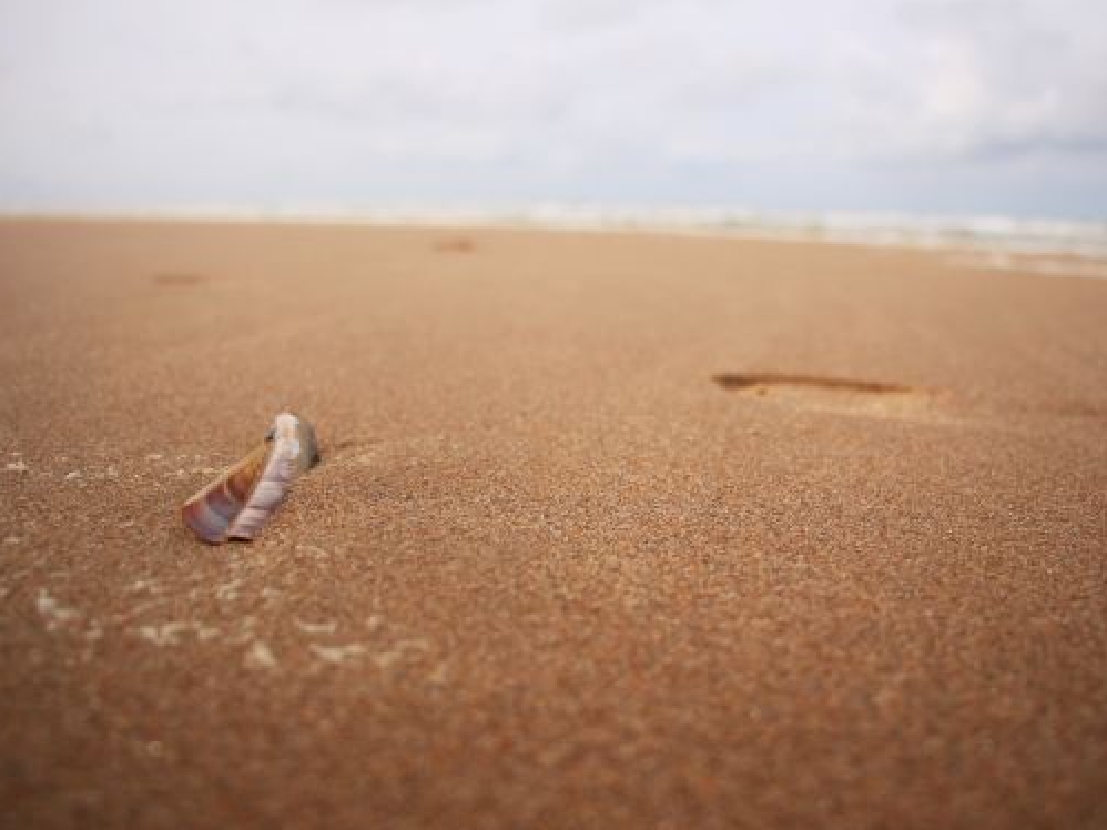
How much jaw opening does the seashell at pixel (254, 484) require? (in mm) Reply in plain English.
23 millimeters wide.
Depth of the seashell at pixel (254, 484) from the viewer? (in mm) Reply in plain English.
Maybe 324 millimeters.
